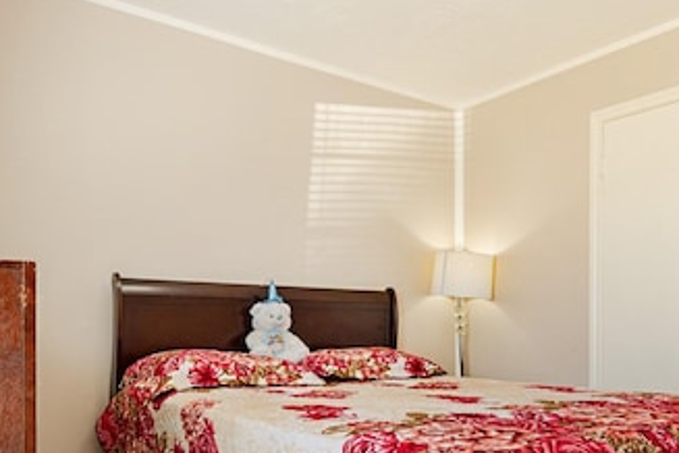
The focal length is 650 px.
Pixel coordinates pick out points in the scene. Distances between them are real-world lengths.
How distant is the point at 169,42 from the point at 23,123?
81 cm

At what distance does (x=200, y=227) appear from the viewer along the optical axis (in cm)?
325

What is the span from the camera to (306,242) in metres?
3.63

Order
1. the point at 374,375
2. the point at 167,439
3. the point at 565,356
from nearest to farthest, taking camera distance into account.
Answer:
the point at 167,439 < the point at 374,375 < the point at 565,356

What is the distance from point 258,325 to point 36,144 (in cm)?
125

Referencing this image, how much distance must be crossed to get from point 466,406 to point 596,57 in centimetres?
240

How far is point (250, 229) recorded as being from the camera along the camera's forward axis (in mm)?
3408

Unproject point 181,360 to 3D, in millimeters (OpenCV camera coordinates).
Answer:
(-626, 536, 2552)

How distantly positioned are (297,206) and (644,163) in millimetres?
1799

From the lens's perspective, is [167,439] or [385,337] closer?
[167,439]

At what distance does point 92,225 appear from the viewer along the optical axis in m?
2.95

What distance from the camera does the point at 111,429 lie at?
8.85ft

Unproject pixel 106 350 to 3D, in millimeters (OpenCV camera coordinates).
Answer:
(-1048, 562, 2906)

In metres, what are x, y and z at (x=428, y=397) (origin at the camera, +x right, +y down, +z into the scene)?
(0.32, 0.61, 2.25)

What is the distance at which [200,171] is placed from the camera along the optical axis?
329cm

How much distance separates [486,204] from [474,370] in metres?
1.06

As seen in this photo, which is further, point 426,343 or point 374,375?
point 426,343

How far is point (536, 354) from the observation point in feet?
12.3

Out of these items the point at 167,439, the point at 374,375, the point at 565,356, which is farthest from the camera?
the point at 565,356

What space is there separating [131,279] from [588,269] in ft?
7.78

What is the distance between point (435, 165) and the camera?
4.30 metres

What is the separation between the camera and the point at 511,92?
4121mm

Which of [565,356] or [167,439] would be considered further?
[565,356]
